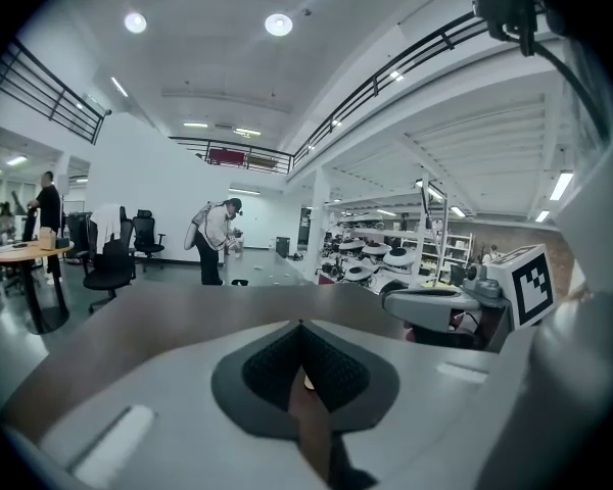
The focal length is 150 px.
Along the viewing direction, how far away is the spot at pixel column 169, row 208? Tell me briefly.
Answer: 2.56 m.
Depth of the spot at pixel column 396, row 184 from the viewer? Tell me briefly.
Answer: 3.69 m, roughly.
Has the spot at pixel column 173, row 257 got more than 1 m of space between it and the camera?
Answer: Yes.
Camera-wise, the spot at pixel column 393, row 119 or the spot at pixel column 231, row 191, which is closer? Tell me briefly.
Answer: That would be the spot at pixel column 393, row 119.
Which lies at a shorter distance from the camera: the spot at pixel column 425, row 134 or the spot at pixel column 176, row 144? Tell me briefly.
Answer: Should be the spot at pixel column 425, row 134.
